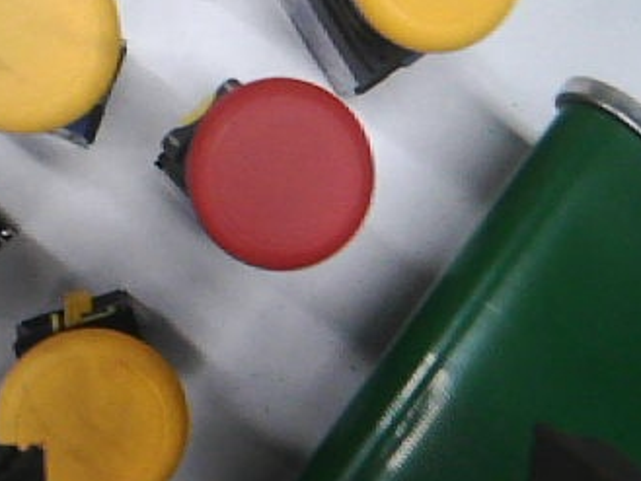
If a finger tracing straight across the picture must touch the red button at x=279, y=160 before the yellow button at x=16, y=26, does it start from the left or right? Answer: Right
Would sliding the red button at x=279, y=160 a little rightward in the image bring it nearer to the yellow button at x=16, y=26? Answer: No
